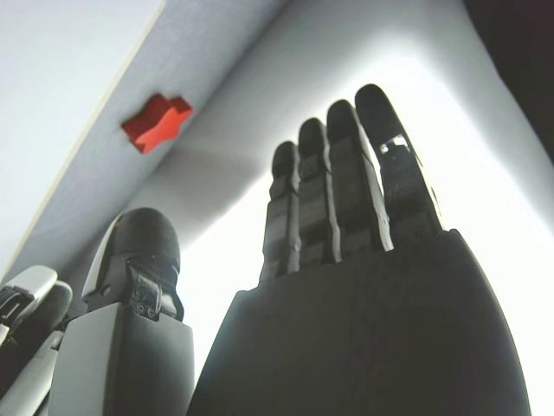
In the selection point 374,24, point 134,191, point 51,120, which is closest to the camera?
point 51,120

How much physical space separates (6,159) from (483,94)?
36.7 cm

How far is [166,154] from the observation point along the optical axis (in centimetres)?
35.6

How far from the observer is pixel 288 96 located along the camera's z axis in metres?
0.29

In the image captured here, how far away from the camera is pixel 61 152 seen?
183 millimetres

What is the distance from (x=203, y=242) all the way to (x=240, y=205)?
0.09m

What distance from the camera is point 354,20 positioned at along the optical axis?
26.5cm

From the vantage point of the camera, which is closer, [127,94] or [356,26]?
[127,94]

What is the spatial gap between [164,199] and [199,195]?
5.1cm

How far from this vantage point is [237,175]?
13.95 inches

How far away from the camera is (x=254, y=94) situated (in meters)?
0.30

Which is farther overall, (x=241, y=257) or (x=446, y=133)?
(x=241, y=257)

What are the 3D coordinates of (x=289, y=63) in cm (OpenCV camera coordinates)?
(-0.7, -15.6, 28.3)

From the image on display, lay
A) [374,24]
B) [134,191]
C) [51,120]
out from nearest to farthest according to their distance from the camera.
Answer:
[51,120] < [374,24] < [134,191]

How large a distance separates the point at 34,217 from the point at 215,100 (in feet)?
0.64

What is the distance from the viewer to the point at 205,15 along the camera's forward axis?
189 millimetres

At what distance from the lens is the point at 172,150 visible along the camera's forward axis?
35.2 centimetres

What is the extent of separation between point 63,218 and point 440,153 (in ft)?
1.25

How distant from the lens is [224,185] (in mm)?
366

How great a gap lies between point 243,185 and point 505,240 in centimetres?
31.4

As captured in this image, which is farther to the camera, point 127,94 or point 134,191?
point 134,191

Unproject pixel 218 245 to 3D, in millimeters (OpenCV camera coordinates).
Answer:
(-112, 35, 410)

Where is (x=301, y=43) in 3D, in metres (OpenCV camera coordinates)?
(0.005, -0.173, 0.277)
